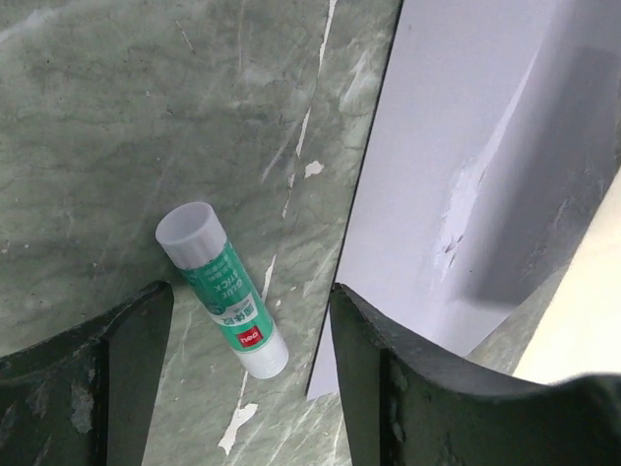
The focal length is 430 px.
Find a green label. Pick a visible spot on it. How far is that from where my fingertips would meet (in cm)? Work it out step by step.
Where the fingertips would meet: pixel (249, 289), depth ~ 14.9 cm
Green label: pixel (219, 280), depth ~ 14.1 cm
Forward = object depth - fingertip depth = 14.1 - 14.9 = -0.8 cm
Right of the fingertips ~ -0.9 cm
Down from the fingertips ~ -0.4 cm
Total distance = sqrt(forward**2 + right**2 + down**2) = sqrt((-0.8)**2 + (-0.9)**2 + (-0.4)**2) = 1.3 cm
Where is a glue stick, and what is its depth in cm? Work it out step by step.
Pixel: (190, 235)
Opposite edges: (204, 306), (248, 276)
Span in pixels = sqrt((248 - 204)**2 + (306 - 276)**2) = 53 px
True span ~ 1.8 cm
Depth = focal length * true span / span in pixels = 430 * 1.8 / 53 = 14.6 cm
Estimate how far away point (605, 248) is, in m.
0.178
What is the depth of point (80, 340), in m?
0.091
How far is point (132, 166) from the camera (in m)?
0.127
